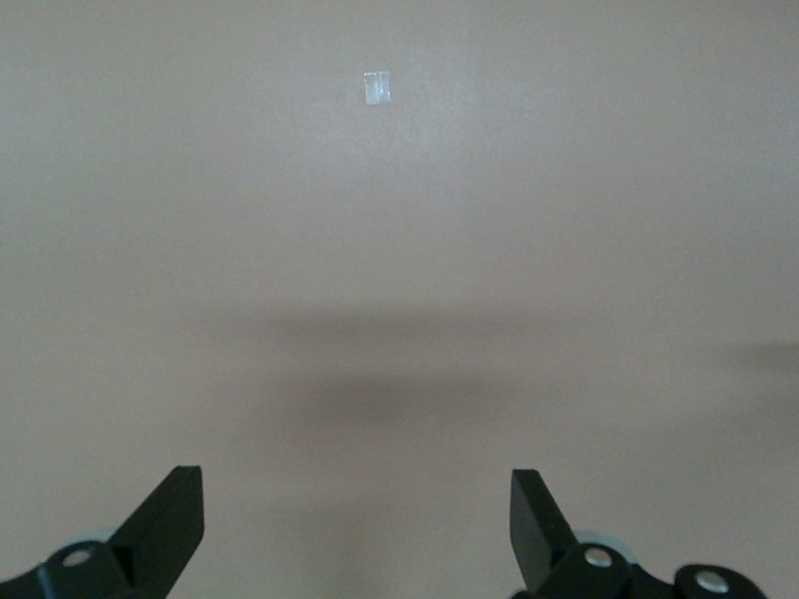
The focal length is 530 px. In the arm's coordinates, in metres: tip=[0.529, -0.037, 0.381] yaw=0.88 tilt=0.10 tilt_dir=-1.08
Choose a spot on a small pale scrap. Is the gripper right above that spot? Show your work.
Small pale scrap: pixel (377, 82)
Spot straight below the gripper: (396, 272)
Gap right in the picture ≈ -0.017 m
Gap up in the picture ≈ 0.191 m
Picture right, in the arm's axes = (cos(yaw), sin(yaw)) = (cos(0.88), sin(0.88)) = (0.637, 0.771)
Picture up, in the arm's axes = (-sin(yaw), cos(yaw)) = (-0.771, 0.637)
Move = gap right × picture right + gap up × picture up = -0.017 × (0.637, 0.771) + 0.191 × (-0.771, 0.637) = (-0.158, 0.109) m
Goal = tip + move = (0.529, -0.037) + (-0.158, 0.109) = (0.371, 0.072) m
Distance to move = √((-0.158)² + 0.109²) = 0.192 m
Lined up (within 0.02 m)? 0.192 ≥ 0.02, so no
